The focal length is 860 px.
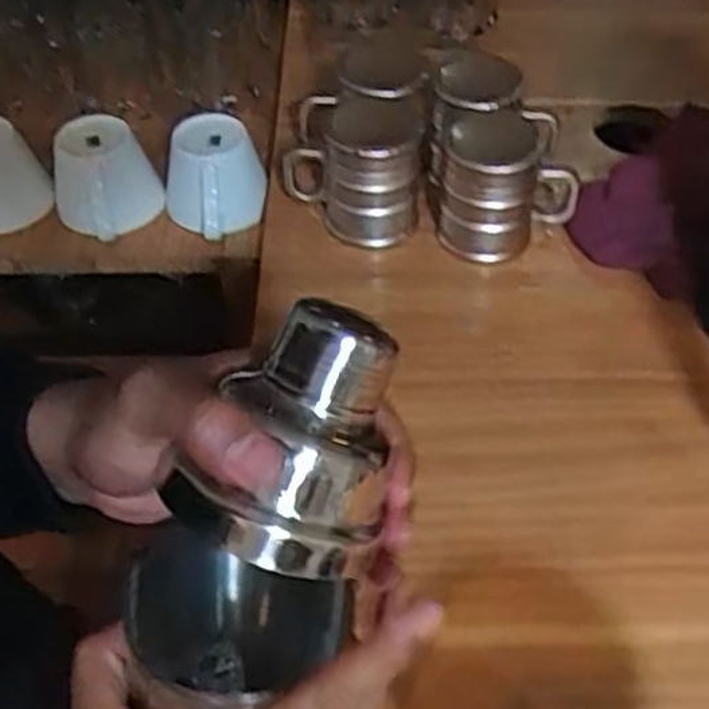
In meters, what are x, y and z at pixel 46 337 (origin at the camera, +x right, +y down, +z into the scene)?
(-0.279, -0.015, 0.797)

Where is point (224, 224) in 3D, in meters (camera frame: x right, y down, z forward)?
(-0.107, -0.107, 0.727)

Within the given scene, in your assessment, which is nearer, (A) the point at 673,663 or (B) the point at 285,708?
(B) the point at 285,708

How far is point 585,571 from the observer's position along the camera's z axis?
492 mm

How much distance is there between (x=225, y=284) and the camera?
0.729m

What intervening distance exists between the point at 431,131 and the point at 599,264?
6.61 inches

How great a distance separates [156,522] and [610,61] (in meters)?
0.762

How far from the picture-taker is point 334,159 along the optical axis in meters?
0.640

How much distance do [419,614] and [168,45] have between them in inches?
25.81

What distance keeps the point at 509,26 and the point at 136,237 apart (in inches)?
17.86

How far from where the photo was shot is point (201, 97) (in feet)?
2.534

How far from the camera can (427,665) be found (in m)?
0.457

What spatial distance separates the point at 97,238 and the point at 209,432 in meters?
0.512

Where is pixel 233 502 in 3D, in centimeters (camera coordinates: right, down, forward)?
(-3.8, 4.7, 27.2)

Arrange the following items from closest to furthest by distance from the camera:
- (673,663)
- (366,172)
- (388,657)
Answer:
(388,657), (673,663), (366,172)

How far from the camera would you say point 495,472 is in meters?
0.538

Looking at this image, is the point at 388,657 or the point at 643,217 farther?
the point at 643,217

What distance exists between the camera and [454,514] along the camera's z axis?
0.516 m

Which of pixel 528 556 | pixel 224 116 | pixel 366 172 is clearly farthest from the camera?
pixel 224 116

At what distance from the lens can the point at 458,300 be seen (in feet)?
2.136

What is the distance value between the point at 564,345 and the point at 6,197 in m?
0.483

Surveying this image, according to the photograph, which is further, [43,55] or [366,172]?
[43,55]

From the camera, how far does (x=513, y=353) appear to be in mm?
614
